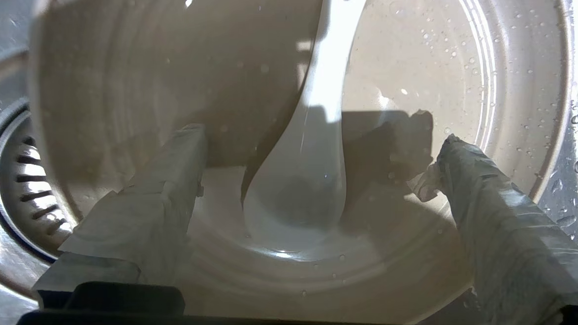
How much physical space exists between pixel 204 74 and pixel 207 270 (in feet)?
0.290

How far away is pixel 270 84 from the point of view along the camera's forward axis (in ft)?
0.459

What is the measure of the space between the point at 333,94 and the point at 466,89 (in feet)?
0.217

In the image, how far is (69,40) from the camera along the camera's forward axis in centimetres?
11.7

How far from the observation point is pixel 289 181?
14.6cm

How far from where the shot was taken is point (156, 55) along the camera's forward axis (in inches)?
5.03

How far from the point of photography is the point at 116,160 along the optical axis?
0.134 meters

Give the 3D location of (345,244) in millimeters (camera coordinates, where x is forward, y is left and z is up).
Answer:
(158, -29, -41)

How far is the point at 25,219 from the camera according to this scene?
0.452ft

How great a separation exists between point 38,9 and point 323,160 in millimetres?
121

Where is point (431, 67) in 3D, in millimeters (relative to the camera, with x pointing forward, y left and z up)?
(145, -66, 44)

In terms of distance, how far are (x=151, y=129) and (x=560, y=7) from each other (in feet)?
0.594

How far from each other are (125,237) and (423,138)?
132 mm

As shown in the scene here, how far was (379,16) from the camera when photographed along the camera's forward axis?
0.135 metres

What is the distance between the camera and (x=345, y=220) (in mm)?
155

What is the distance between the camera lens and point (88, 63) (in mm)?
121

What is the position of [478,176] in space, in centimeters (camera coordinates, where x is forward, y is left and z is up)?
(10.2, -6.2, -0.4)

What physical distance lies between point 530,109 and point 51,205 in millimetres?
220
